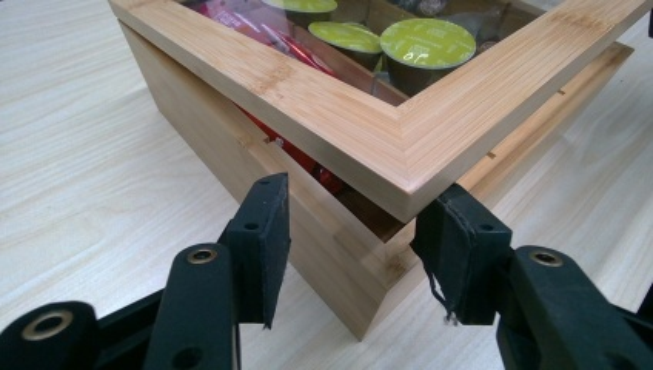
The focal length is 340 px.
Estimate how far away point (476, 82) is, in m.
0.103
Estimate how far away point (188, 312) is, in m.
0.055
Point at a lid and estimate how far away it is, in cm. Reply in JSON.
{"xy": [428, 43], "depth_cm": 18.6}
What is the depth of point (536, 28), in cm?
13.9
